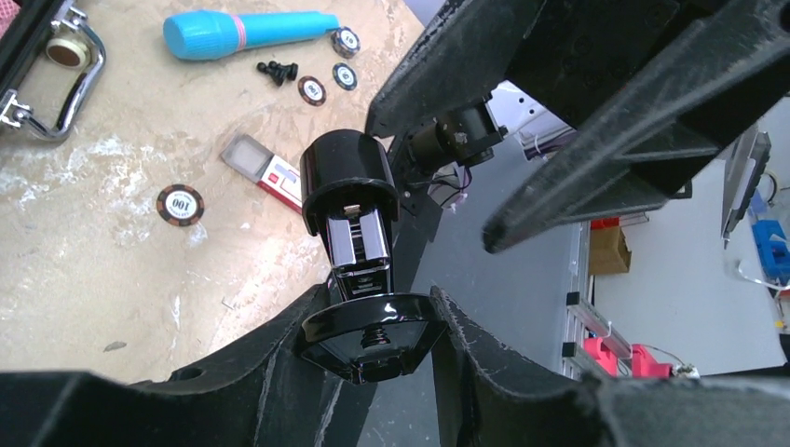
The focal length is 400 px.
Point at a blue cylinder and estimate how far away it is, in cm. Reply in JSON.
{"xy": [207, 34], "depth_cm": 38.2}
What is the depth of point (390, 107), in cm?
11.4
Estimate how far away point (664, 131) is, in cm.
11.2
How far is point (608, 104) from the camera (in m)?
0.093
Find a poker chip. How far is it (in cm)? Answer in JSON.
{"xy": [179, 200], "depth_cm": 36.6}
